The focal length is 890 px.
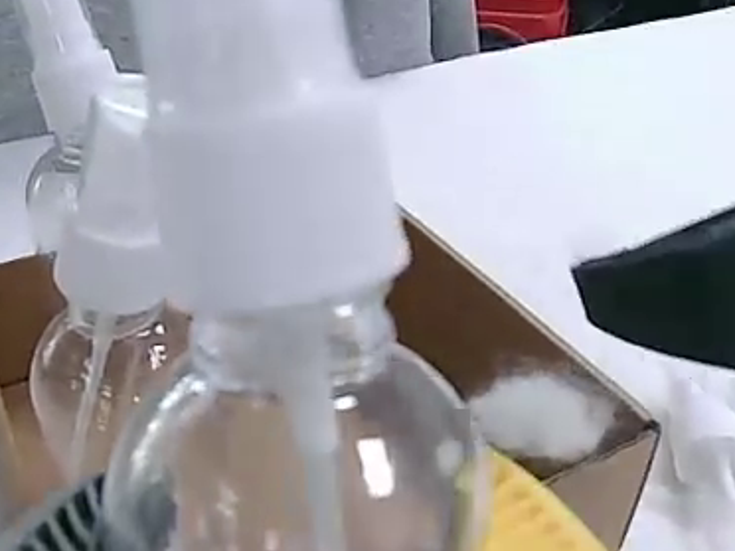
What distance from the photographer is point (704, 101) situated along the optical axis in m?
0.508

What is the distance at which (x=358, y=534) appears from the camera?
88 millimetres

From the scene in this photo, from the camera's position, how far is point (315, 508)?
0.087 meters

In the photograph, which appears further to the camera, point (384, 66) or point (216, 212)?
point (384, 66)

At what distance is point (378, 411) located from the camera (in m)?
0.091

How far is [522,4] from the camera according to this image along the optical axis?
1.523 metres

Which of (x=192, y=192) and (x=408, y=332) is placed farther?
(x=408, y=332)

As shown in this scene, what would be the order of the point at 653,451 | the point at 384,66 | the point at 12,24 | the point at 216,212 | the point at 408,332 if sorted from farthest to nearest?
the point at 384,66 > the point at 12,24 > the point at 408,332 > the point at 653,451 > the point at 216,212

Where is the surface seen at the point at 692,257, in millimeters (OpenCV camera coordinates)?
(47, -3, 137)

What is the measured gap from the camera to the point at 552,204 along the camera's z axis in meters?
0.414

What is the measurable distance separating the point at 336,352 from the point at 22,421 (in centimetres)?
22.6

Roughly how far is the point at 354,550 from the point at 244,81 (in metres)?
0.046

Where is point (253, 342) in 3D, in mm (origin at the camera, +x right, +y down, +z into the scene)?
(-11, 7, 86)

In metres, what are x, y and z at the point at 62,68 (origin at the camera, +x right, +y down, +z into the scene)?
(-0.078, -0.053, 0.222)

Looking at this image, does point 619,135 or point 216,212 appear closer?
point 216,212

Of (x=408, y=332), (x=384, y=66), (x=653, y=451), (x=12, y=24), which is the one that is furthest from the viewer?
(x=384, y=66)

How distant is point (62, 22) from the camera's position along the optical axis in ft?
0.723

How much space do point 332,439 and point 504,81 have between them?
459 mm

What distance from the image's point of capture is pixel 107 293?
168mm

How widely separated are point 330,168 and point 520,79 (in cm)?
46.3

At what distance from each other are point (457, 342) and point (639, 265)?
150mm

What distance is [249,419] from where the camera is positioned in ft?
0.289
